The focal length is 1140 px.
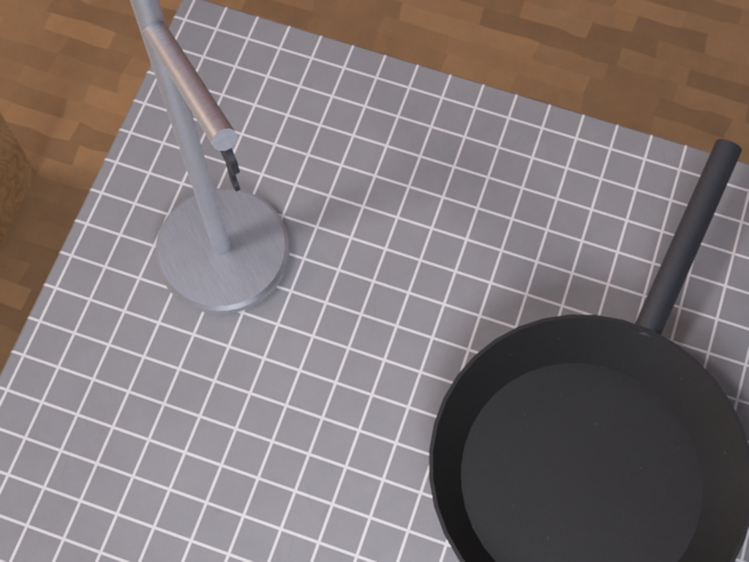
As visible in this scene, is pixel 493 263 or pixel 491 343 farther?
pixel 493 263

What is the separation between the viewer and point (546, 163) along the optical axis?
983 millimetres

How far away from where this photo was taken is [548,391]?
905 mm

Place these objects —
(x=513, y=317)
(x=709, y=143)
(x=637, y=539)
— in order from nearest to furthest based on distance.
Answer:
(x=637, y=539)
(x=513, y=317)
(x=709, y=143)

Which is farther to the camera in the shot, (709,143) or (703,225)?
(709,143)

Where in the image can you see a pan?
[597,433]

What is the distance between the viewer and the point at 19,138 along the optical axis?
167.1cm

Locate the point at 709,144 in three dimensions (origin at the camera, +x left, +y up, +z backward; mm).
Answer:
(-491, 200, -1671)

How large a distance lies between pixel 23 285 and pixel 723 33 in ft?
3.614

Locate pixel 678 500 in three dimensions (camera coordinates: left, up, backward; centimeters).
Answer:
(-23.3, -16.8, -87.4)

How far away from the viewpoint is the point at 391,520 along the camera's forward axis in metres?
0.872

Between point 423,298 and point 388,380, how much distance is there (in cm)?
7.5

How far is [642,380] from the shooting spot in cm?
90.6

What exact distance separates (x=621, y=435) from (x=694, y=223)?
6.91 inches

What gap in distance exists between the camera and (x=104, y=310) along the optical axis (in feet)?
3.061

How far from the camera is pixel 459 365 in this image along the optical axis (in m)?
0.917

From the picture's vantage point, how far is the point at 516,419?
0.897 meters

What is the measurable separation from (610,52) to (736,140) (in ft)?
0.752
